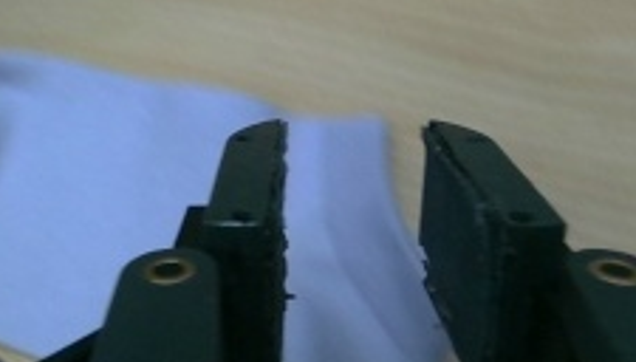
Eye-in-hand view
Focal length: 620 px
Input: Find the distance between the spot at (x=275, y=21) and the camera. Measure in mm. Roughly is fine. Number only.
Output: 188
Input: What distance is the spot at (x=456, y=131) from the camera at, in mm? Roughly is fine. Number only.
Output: 97
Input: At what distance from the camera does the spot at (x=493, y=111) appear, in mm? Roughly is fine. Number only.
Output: 166
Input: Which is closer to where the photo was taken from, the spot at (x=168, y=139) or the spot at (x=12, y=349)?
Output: spot at (x=12, y=349)
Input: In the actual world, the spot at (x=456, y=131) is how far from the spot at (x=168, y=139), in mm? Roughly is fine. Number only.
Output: 96
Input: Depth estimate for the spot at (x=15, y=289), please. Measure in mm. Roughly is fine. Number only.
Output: 152
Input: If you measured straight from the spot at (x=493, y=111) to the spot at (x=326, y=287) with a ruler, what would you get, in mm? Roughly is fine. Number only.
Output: 66
